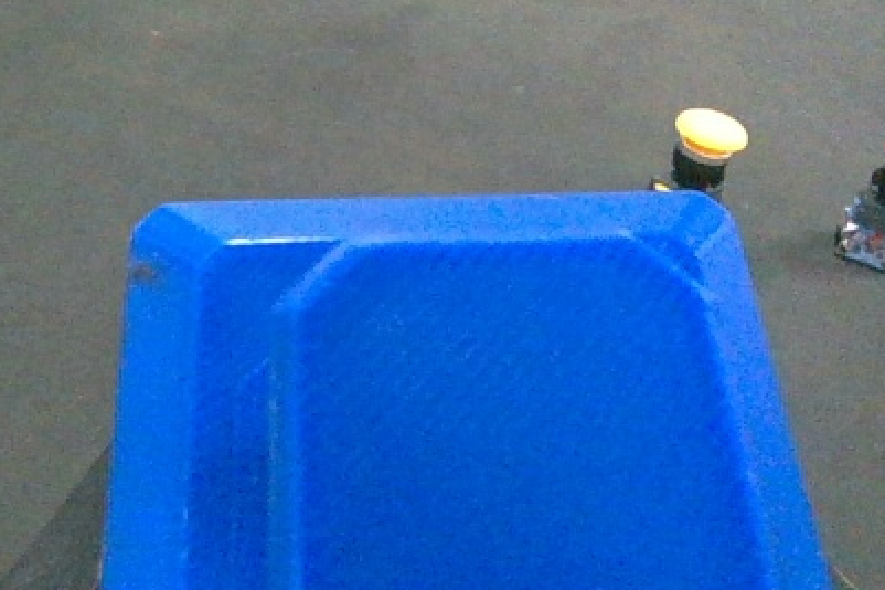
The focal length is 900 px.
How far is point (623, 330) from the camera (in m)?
0.07
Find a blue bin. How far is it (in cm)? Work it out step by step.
Position in the image: (455, 462)
Opposite edges: (115, 460), (795, 460)
Apparent size = 795 − 115 = 680 px
Physical size ≈ 4.9 cm
Distance from the camera = focal length × physical size ÷ apparent size = 900 × 4.9 ÷ 680 = 6.5 cm
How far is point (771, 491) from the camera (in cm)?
6.3
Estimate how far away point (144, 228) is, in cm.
6.9
